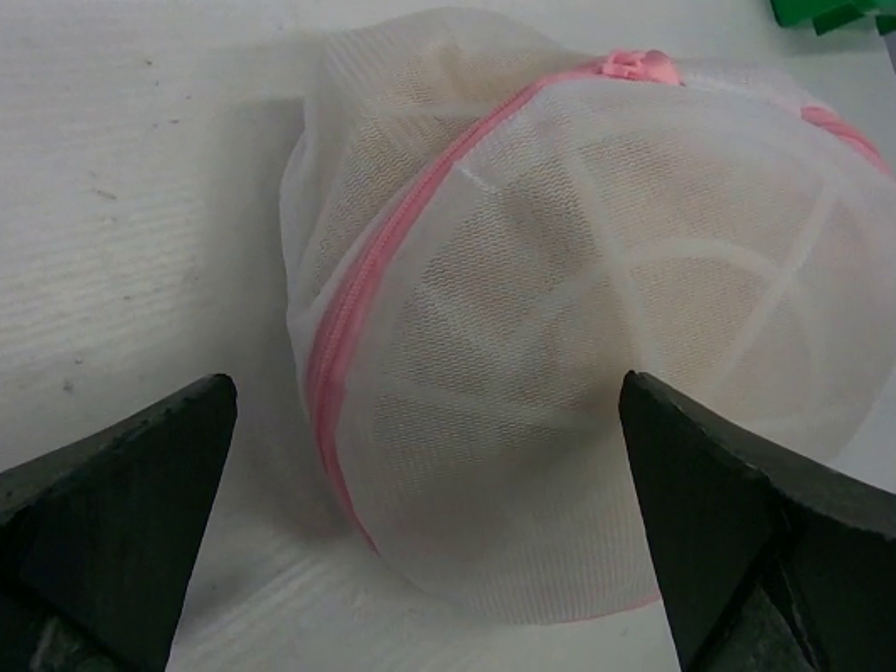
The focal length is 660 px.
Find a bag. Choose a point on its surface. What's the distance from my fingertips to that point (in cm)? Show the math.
Where the fingertips would meet: at (435, 381), depth ≈ 14.8 cm
Bag: at (526, 221), depth ≈ 13.7 cm
Forward = object depth - fingertip depth = 13.7 - 14.8 = -1.1 cm
Right of the fingertips ≈ 1.9 cm
Down from the fingertips ≈ -3.5 cm
Total distance = sqrt(forward^2 + right^2 + down^2) = sqrt((-1.1)^2 + 1.9^2 + (-3.5)^2) = 4.1 cm
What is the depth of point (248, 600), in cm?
17.2
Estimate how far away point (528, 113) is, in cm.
13.7
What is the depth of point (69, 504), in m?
0.082
